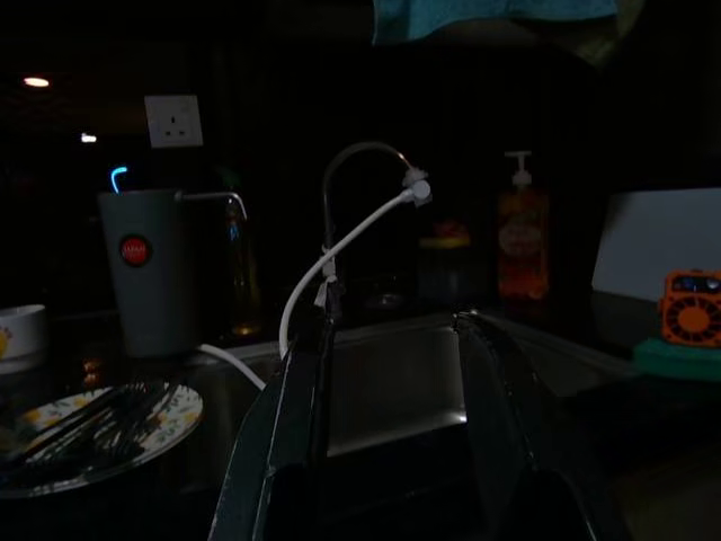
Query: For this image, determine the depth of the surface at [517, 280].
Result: 81.2 centimeters.
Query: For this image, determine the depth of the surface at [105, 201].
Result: 60.4 centimeters.
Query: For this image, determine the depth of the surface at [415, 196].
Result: 70.5 centimeters.
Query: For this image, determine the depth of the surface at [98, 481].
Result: 34.1 centimeters.
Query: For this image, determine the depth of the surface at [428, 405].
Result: 77.2 centimeters.
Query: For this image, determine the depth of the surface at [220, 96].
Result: 75.5 centimeters.
